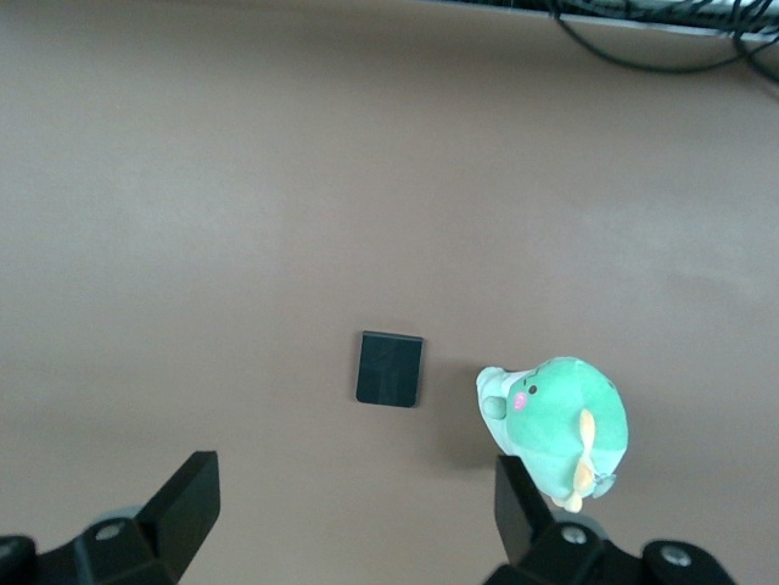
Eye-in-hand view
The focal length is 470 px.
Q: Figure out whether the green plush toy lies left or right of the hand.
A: Right.
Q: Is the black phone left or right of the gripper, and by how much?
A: Right 1.2 cm.
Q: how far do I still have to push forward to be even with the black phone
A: 39.3 cm.
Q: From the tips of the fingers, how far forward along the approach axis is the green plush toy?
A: 22.0 cm.
